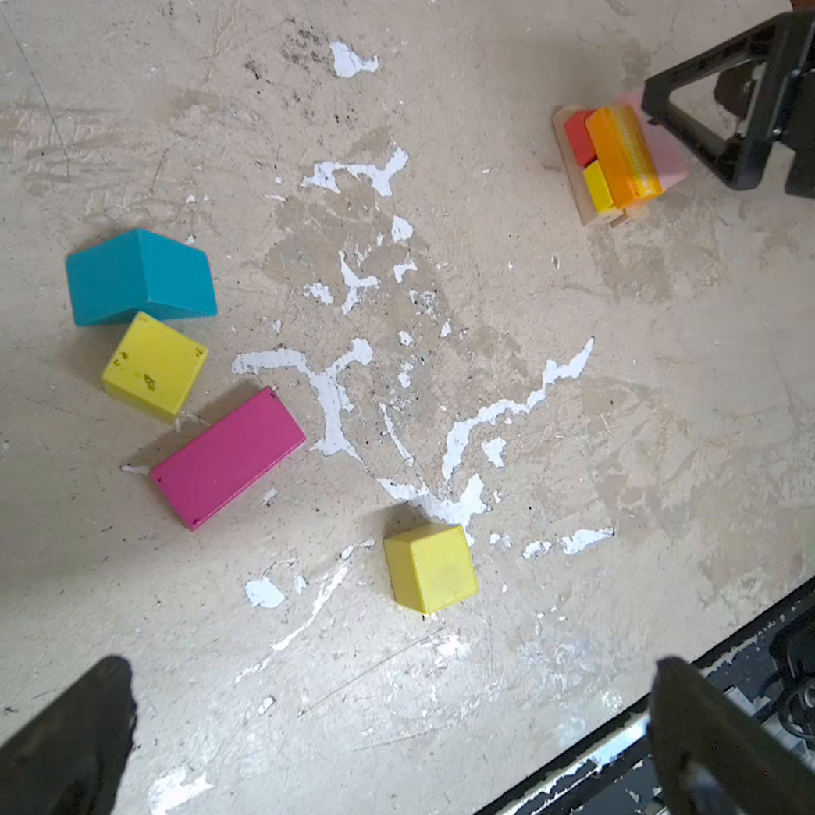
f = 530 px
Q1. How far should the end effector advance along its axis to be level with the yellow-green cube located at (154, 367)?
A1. About 12.6cm.

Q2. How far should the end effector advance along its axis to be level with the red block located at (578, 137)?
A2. About 31.2cm.

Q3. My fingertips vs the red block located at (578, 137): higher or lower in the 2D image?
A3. Lower.

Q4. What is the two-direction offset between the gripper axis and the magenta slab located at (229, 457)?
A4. Left by 6.7cm; down by 3.5cm.

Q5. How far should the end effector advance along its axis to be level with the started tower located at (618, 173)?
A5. About 28.4cm.

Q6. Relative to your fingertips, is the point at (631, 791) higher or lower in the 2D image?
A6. Lower.

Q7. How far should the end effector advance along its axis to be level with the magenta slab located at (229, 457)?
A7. About 12.8cm.

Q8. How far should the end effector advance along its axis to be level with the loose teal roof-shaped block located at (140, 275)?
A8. About 14.7cm.

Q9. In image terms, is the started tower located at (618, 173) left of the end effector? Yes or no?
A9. No.

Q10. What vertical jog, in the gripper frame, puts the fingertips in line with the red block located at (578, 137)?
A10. Up by 7.3cm.

